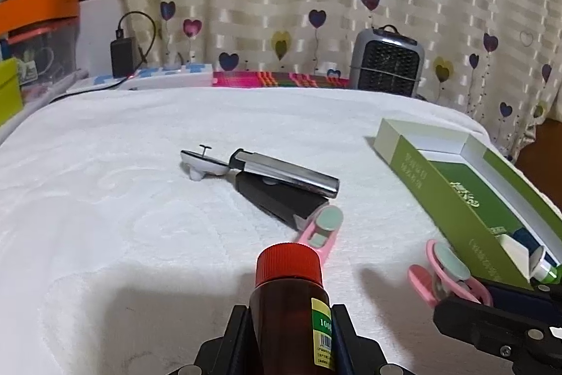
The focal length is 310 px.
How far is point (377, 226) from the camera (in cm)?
22.4
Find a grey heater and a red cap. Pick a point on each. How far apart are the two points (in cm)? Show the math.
Grey heater: at (387, 63), depth ≈ 41.8 cm
Red cap: at (289, 264), depth ≈ 11.4 cm
Gap across the image ≈ 32.5 cm
Depth gap = 41.8 - 11.4 = 30.4 cm
Straight-line distance = √(gap across the image² + depth gap²) = √(32.5² + 30.4²) = 44.5 cm
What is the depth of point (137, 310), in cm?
14.7
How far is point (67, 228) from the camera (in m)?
0.178
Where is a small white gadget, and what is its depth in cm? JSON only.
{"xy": [203, 163], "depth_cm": 22.1}
